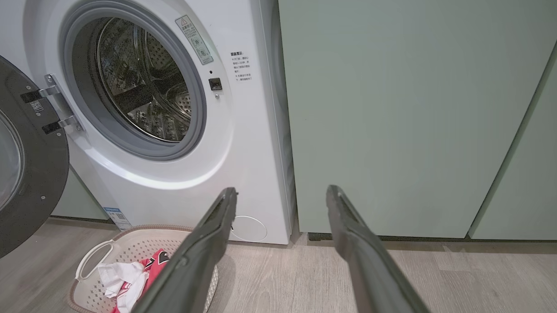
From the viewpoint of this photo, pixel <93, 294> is 50.6 cm away.
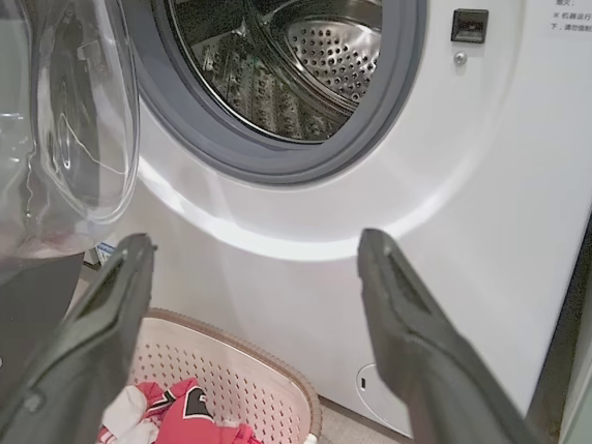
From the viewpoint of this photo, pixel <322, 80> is 77.4 cm away.
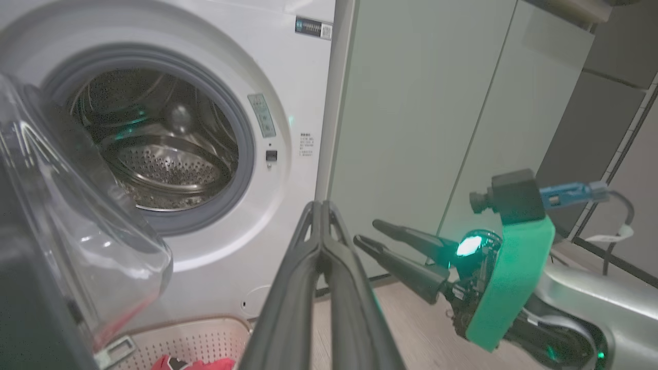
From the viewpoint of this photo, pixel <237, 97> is 43.9 cm away.
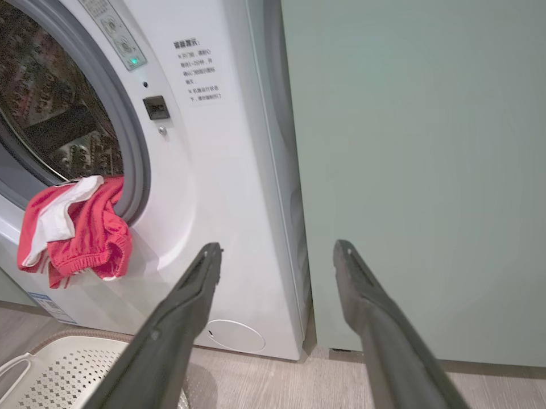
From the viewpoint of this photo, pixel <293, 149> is 27.0 cm away.
